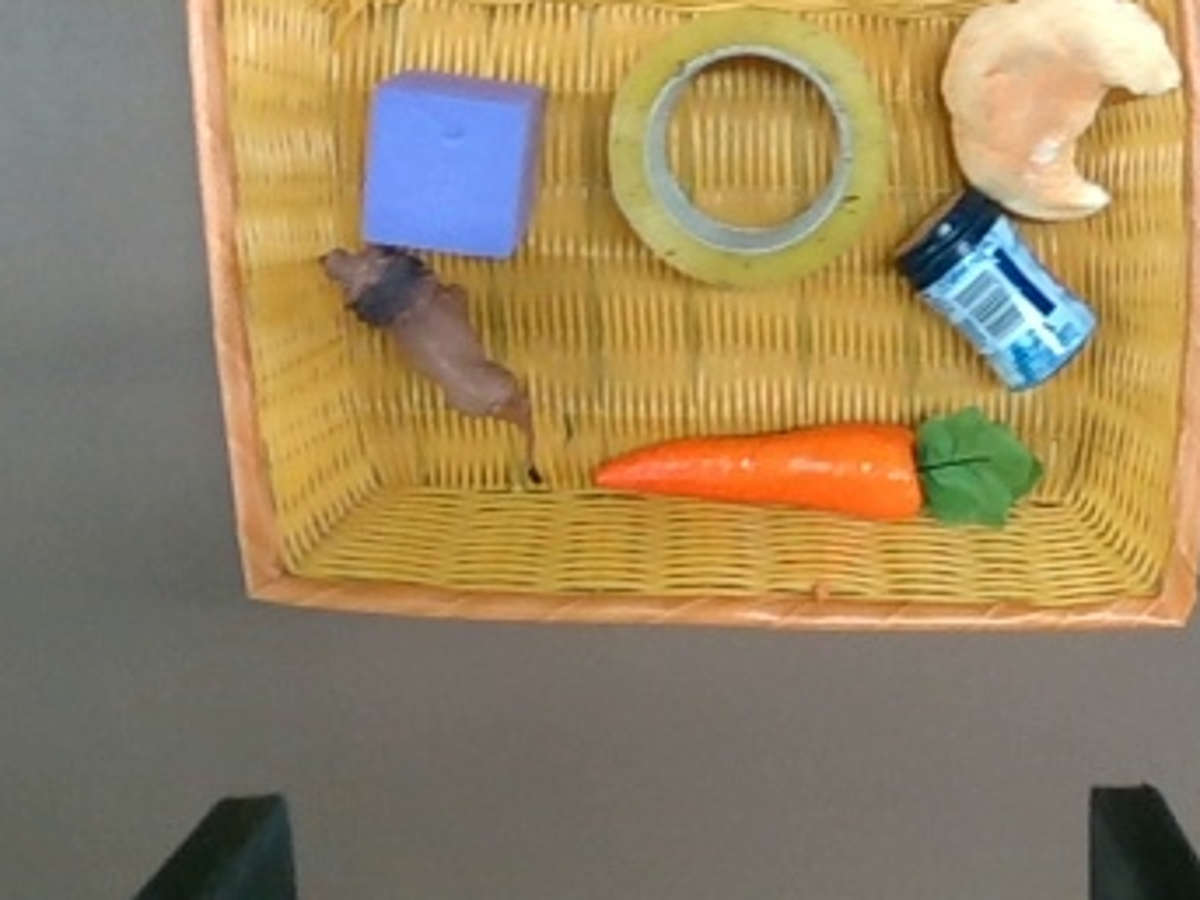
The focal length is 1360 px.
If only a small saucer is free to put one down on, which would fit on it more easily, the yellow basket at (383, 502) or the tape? the tape
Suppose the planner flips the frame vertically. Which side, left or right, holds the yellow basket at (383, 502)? left
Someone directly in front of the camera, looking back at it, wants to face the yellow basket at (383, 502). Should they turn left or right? right
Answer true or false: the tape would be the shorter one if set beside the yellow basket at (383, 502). true
